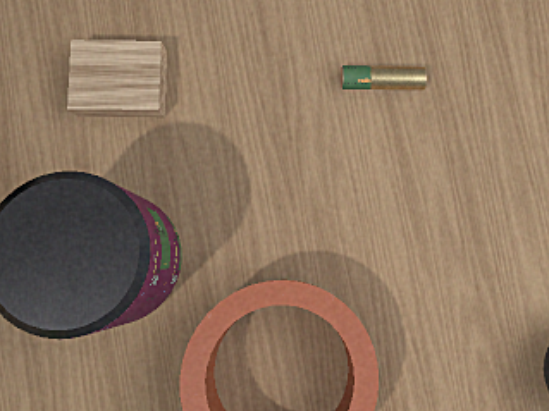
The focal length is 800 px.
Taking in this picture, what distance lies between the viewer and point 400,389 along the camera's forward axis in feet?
1.529

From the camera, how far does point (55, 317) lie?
0.365 metres

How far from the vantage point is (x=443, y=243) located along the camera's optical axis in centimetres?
47.2

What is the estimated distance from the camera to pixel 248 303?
0.425m

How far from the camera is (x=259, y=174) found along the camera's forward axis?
47.9 centimetres

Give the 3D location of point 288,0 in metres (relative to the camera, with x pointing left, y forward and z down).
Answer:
(-0.008, 0.487, -0.126)

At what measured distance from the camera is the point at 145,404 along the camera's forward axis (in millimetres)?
469

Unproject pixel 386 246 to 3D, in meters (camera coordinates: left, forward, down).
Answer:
(-0.066, 0.473, 0.024)

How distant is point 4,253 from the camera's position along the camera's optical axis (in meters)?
0.368

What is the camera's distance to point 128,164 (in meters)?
0.481

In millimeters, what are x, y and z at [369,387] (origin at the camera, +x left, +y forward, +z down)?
(-49, 419, 94)

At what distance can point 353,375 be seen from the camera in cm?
42.4
